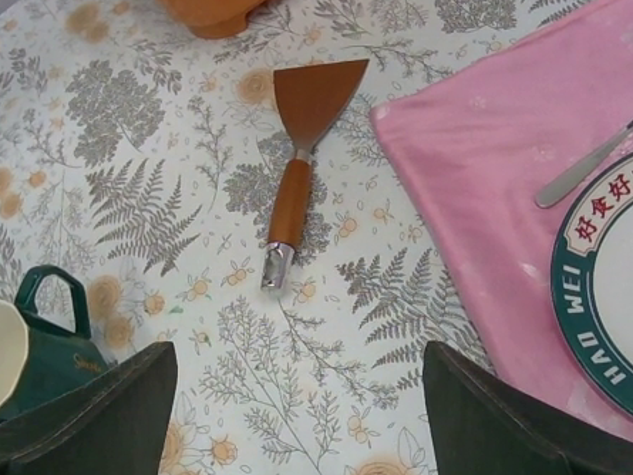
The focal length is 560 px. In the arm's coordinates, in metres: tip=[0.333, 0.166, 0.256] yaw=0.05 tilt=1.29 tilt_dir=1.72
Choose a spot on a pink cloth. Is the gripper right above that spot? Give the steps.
Pink cloth: pixel (471, 142)
Going straight down, the gripper lands at: (419, 453)
Error right in the picture ~ 0.057 m
Error up in the picture ~ 0.218 m
Picture right, in the arm's axes = (cos(yaw), sin(yaw)) = (cos(0.05), sin(0.05)) = (0.999, 0.050)
Picture up, in the arm's axes = (-sin(yaw), cos(yaw)) = (-0.050, 0.999)
Move = error right * picture right + error up * picture up = 0.057 * (0.999, 0.050) + 0.218 * (-0.050, 0.999) = (0.046, 0.221) m
Target = tip + move = (0.333, 0.166) + (0.046, 0.221) = (0.379, 0.387) m
Distance to move = sqrt(0.046**2 + 0.221**2) = 0.226 m
Lined up (within 0.02 m)? 0.226 >= 0.02, so no
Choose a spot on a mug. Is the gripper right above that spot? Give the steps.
Mug: pixel (0, 361)
Going straight down, the gripper lands at: (419, 453)
Error right in the picture ~ -0.263 m
Error up in the picture ~ 0.055 m
Picture right, in the arm's axes = (cos(yaw), sin(yaw)) = (cos(0.05), sin(0.05)) = (0.999, 0.050)
Picture up, in the arm's axes = (-sin(yaw), cos(yaw)) = (-0.050, 0.999)
Move = error right * picture right + error up * picture up = -0.263 * (0.999, 0.050) + 0.055 * (-0.050, 0.999) = (-0.265, 0.042) m
Target = tip + move = (0.333, 0.166) + (-0.265, 0.042) = (0.068, 0.208) m
Distance to move = sqrt((-0.265)**2 + 0.042**2) = 0.268 m
Lined up (within 0.02 m)? 0.268 >= 0.02, so no
